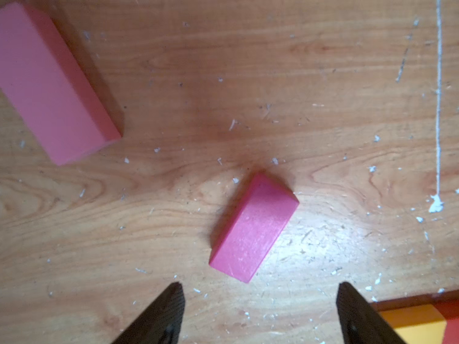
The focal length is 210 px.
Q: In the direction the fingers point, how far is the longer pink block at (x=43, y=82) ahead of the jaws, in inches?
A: 1.6 in
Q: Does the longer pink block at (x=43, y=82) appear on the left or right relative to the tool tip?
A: Left
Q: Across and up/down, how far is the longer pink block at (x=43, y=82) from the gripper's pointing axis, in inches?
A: 3.9 in left and 3.2 in up
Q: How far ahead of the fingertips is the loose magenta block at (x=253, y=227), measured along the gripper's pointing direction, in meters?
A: 0.032 m
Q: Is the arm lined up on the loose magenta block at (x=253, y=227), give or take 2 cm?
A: Yes
